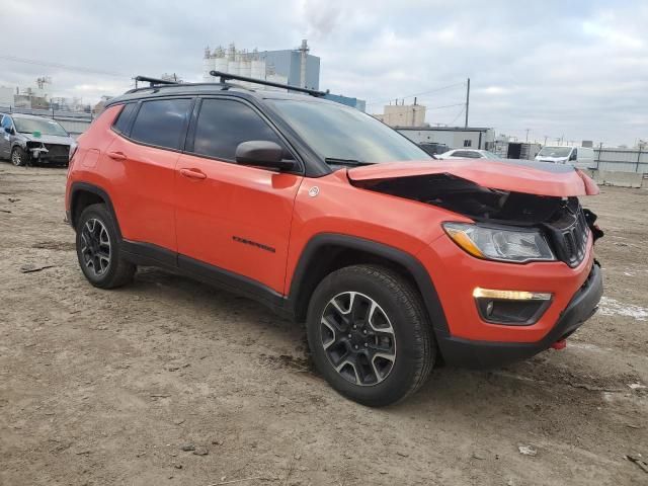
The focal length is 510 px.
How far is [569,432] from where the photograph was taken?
2.79 metres

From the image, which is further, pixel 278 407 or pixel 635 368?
pixel 635 368

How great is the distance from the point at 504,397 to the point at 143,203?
297 centimetres

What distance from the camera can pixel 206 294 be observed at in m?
4.67

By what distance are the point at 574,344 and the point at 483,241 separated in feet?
6.93

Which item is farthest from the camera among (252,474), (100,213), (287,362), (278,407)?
(100,213)

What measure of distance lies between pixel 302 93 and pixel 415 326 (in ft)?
9.03

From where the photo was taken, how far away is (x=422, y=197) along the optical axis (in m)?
2.66

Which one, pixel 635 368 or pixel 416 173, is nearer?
pixel 416 173

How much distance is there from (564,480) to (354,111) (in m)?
3.00

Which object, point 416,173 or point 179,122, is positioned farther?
point 179,122

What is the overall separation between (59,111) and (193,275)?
38.5m

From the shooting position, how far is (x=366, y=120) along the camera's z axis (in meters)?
4.12

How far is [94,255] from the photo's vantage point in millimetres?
4609

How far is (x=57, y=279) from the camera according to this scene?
4.86 metres

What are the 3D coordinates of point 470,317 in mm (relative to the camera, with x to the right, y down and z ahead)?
(712, 362, 2486)

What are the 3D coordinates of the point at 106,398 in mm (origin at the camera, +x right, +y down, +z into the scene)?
(-1206, 863, 2838)

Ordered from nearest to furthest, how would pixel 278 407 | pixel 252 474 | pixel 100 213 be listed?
pixel 252 474, pixel 278 407, pixel 100 213

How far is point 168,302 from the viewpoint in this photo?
4.44 meters

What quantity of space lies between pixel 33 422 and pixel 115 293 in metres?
2.08

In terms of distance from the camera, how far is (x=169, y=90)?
4.20 m

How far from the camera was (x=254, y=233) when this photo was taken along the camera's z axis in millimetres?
3242

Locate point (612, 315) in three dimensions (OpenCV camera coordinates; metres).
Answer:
(2.66, 0.67, 4.72)
